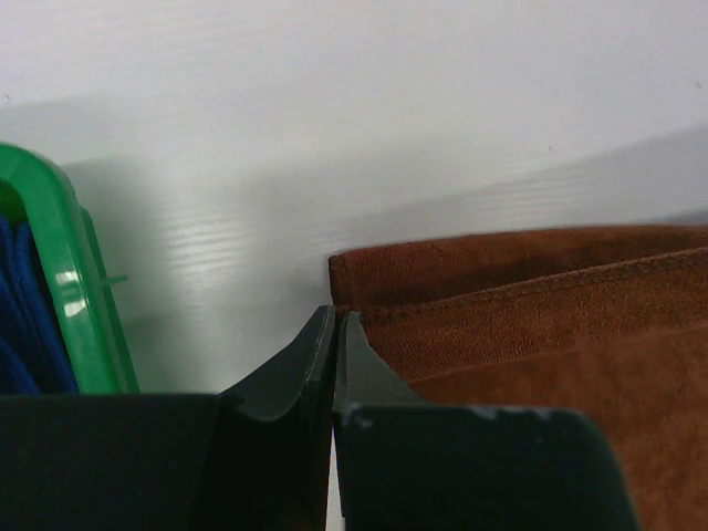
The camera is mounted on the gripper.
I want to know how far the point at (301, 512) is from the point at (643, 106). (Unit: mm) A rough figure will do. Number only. 271
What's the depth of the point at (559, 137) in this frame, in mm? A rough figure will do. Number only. 230
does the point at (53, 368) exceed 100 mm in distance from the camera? yes
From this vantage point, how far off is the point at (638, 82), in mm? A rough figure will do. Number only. 237
